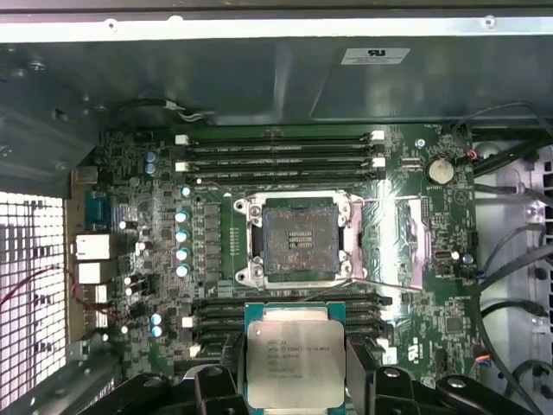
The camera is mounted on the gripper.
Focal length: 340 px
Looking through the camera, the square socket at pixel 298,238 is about 27 centimetres away.
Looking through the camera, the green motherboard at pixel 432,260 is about 27 centimetres away.
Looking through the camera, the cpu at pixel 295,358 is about 15 centimetres away.
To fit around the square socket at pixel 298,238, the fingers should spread 9 centimetres.
